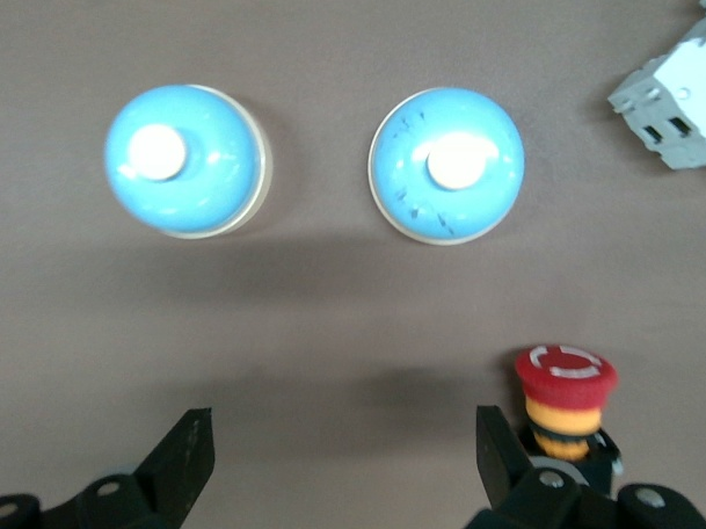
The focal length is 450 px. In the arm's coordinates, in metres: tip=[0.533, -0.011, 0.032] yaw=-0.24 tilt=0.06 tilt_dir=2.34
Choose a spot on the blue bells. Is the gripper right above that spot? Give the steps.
Blue bells: pixel (448, 166)
Going straight down, the gripper lands at: (353, 375)
Gap right in the image ~ 0.038 m
Gap up in the image ~ 0.090 m
Image right, in the arm's axes = (cos(yaw), sin(yaw)) = (cos(-0.24), sin(-0.24)) = (0.971, -0.238)
Image up, in the arm's axes = (-sin(yaw), cos(yaw)) = (0.238, 0.971)
Move = gap right * image right + gap up * image up = 0.038 * (0.971, -0.238) + 0.090 * (0.238, 0.971) = (0.058, 0.078) m
New position = tip + move = (0.533, -0.011) + (0.058, 0.078) = (0.591, 0.067) m
Distance to move = sqrt(0.058**2 + 0.078**2) = 0.097 m
Lined up (within 0.02 m)? 0.097 >= 0.02, so no
